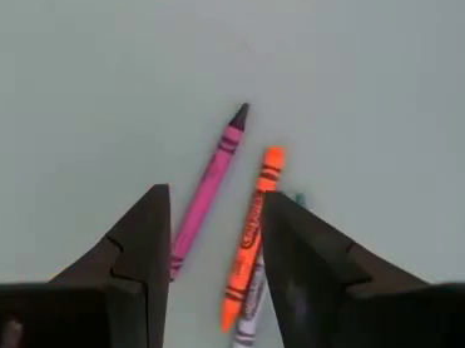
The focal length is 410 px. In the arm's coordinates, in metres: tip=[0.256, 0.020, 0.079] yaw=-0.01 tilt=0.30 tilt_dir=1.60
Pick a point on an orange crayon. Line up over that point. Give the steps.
Orange crayon: at (273, 155)
Spot straight below the gripper: (205, 167)
Offset right in the image ~ 0.032 m
Offset up in the image ~ 0.006 m
Image right, in the arm's axes = (cos(yaw), sin(yaw)) = (cos(-0.01), sin(-0.01)) = (1.000, -0.010)
Image up, in the arm's axes = (-sin(yaw), cos(yaw)) = (0.010, 1.000)
Move = offset right * image right + offset up * image up = 0.032 * (1.000, -0.010) + 0.006 * (0.010, 1.000) = (0.032, 0.006) m
Goal = tip + move = (0.256, 0.020) + (0.032, 0.006) = (0.288, 0.026) m
Distance to move = sqrt(0.032**2 + 0.006**2) = 0.033 m
Lined up before the move (within 0.02 m)? 0.033 >= 0.02, so no
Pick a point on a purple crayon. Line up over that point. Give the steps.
Purple crayon: at (232, 133)
Spot straight below the gripper: (205, 167)
Offset right in the image ~ 0.013 m
Offset up in the image ~ 0.016 m
Image right, in the arm's axes = (cos(yaw), sin(yaw)) = (cos(-0.01), sin(-0.01)) = (1.000, -0.010)
Image up, in the arm's axes = (-sin(yaw), cos(yaw)) = (0.010, 1.000)
Move = offset right * image right + offset up * image up = 0.013 * (1.000, -0.010) + 0.016 * (0.010, 1.000) = (0.013, 0.016) m
Goal = tip + move = (0.256, 0.020) + (0.013, 0.016) = (0.269, 0.036) m
Distance to move = sqrt(0.013**2 + 0.016**2) = 0.021 m
Lined up before the move (within 0.02 m)? 0.021 >= 0.02, so no
